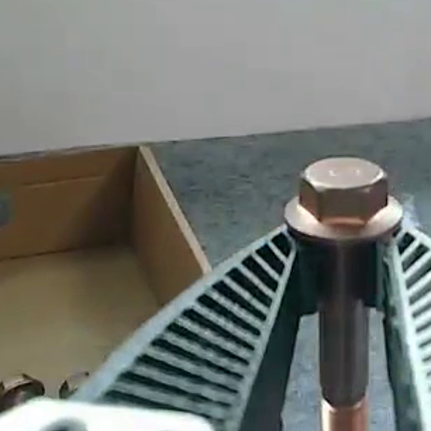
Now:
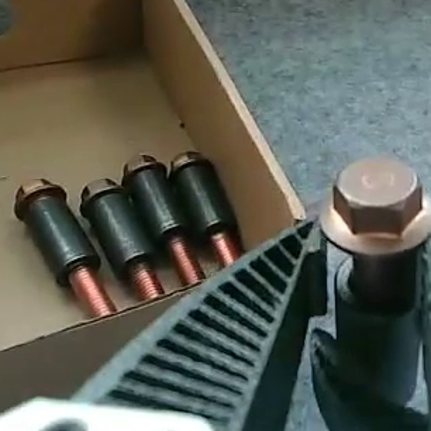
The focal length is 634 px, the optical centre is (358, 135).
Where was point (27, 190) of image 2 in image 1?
[7, 386]
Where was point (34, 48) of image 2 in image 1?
[26, 240]
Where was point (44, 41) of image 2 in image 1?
[36, 234]
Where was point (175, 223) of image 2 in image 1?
hidden
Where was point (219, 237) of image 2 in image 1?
out of view
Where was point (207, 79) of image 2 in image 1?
[192, 273]
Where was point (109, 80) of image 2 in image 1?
[94, 271]
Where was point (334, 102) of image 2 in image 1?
hidden
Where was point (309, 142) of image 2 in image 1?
hidden
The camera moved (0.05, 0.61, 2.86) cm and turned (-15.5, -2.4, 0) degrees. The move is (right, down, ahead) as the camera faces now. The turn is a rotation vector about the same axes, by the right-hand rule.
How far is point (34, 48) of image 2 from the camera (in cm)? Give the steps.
Match in image 1: (26, 240)
Lens distortion: small
Corrected for the turn = (26, 240) rotated by (15.5, 2.4, 0) degrees = (62, 67)
Shift in x = 62 - 34 = 28 px
Pixels from centre = 62 - 358 = -296 px
Depth = (focal length * move right - pixels from centre * move ahead) / shift = (634 * 0.05 - (-296) * 2.86) / 28 = (31.7 - (-846.56)) / 28 = 878.26 / 28 = 31.4 cm
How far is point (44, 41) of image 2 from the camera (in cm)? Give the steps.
Match in image 1: (36, 234)
Lens distortion: small
Corrected for the turn = (36, 234) rotated by (15.5, 2.4, 0) degrees = (70, 61)
Shift in x = 70 - 44 = 26 px
Pixels from centre = 70 - 358 = -288 px
Depth = (focal length * move right - pixels from centre * move ahead) / shift = (634 * 0.05 - (-288) * 2.86) / 26 = (31.7 - (-823.68)) / 26 = 855.38 / 26 = 32.9 cm
